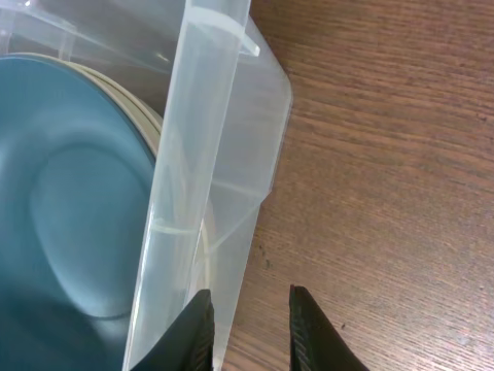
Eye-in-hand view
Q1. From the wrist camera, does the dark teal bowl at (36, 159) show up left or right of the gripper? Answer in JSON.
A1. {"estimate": "left"}

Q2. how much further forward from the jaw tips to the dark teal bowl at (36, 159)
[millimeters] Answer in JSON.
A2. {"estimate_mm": 137}

